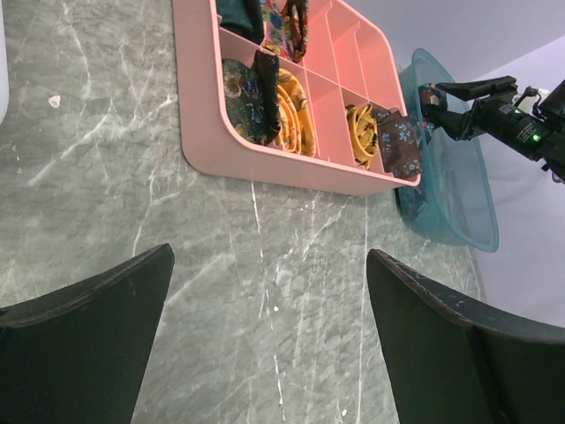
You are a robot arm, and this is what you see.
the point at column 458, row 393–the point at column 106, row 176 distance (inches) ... 10.6
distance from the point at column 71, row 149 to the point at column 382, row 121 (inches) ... 13.9
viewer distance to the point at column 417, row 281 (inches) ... 4.1
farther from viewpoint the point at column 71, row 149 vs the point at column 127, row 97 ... point at column 127, row 97
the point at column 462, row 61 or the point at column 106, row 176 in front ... point at column 106, row 176
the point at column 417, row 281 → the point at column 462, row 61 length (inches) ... 31.5
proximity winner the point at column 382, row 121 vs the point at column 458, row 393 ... point at column 458, row 393
